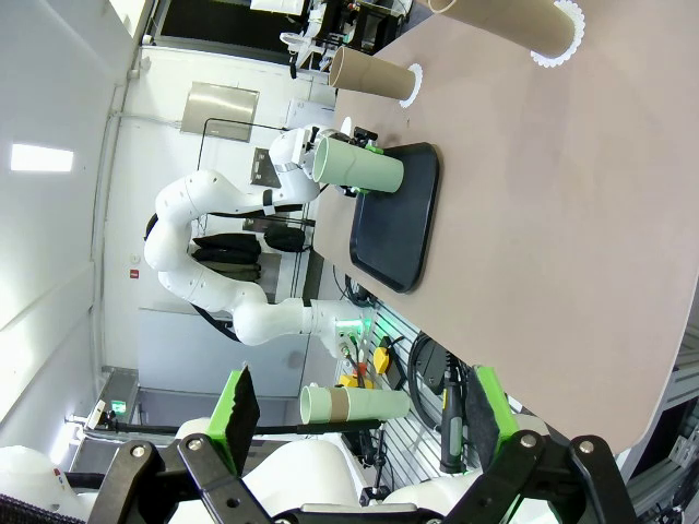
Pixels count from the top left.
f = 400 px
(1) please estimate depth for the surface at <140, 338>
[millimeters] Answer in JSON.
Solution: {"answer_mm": 3901}
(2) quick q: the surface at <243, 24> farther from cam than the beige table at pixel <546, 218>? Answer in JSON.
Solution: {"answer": true}
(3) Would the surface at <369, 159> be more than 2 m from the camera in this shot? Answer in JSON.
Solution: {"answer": false}
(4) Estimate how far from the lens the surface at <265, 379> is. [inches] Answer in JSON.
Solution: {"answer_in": 175.2}
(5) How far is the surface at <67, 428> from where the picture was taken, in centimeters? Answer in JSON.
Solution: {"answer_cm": 290.6}
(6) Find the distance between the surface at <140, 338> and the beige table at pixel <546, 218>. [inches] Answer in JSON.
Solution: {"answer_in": 173.9}
